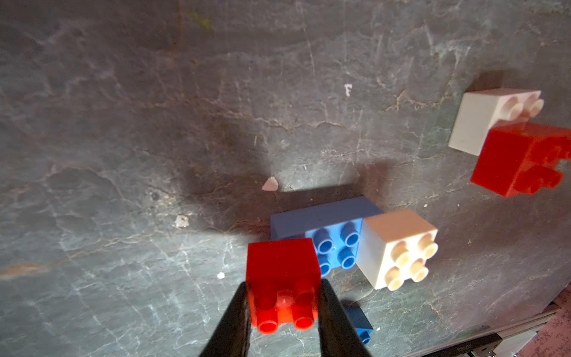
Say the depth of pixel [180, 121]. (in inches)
approximately 3.3 in
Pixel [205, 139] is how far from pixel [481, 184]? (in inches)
approximately 6.2 in
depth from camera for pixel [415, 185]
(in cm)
approximately 14.2 cm
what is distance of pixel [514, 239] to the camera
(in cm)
approximately 22.7 cm
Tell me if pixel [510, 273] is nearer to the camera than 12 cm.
no
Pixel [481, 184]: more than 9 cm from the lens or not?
yes
